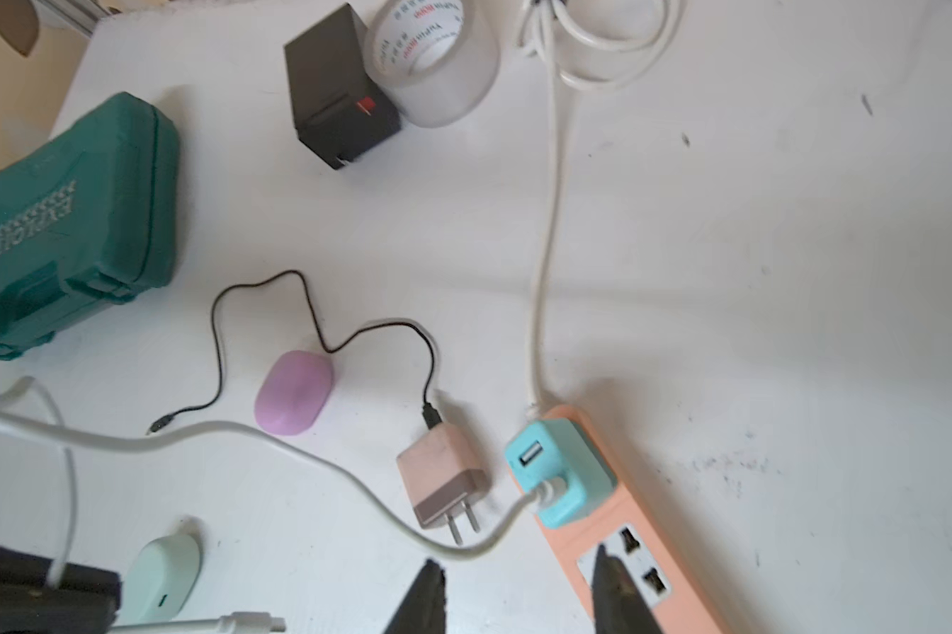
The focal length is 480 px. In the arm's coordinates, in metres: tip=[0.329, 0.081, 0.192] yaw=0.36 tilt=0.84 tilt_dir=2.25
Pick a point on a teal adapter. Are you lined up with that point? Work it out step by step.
Teal adapter: pixel (555, 477)
Spot straight below the gripper: (619, 532)
Offset right in the picture ≈ -0.027 m
Offset up in the picture ≈ 0.023 m
Picture right, in the arm's axes = (cos(yaw), sin(yaw)) = (cos(0.36), sin(0.36)) = (0.936, 0.352)
Picture up, in the arm's axes = (-sin(yaw), cos(yaw)) = (-0.352, 0.936)
Move = offset right · picture right + offset up · picture up = -0.027 · (0.936, 0.352) + 0.023 · (-0.352, 0.936) = (-0.033, 0.012) m
New position = tip + move = (0.329, 0.081) + (-0.033, 0.012) = (0.296, 0.093) m
Length of the move = √((-0.033)² + 0.012²) = 0.035 m
Lined up (within 0.02 m)? 0.035 ≥ 0.02, so no
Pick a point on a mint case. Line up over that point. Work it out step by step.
Mint case: pixel (166, 577)
Spot straight below the gripper: (619, 532)
Offset right in the picture ≈ -0.325 m
Offset up in the picture ≈ -0.040 m
Picture right, in the arm's axes = (cos(yaw), sin(yaw)) = (cos(0.36), sin(0.36)) = (0.936, 0.352)
Picture up, in the arm's axes = (-sin(yaw), cos(yaw)) = (-0.352, 0.936)
Move = offset right · picture right + offset up · picture up = -0.325 · (0.936, 0.352) + (-0.040) · (-0.352, 0.936) = (-0.290, -0.152) m
New position = tip + move = (0.329, 0.081) + (-0.290, -0.152) = (0.039, -0.071) m
Length of the move = √((-0.290)² + (-0.152)²) = 0.327 m
Lined up before the move (within 0.02 m)? 0.327 ≥ 0.02, so no
